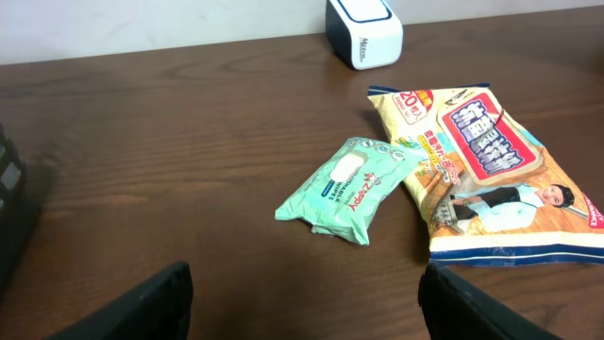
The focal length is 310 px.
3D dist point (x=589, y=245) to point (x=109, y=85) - 550 millimeters
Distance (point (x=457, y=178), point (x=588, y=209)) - 85 millimeters
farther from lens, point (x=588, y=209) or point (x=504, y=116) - point (x=504, y=116)
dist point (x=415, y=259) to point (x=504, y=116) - 141 millimeters
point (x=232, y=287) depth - 223 millimeters
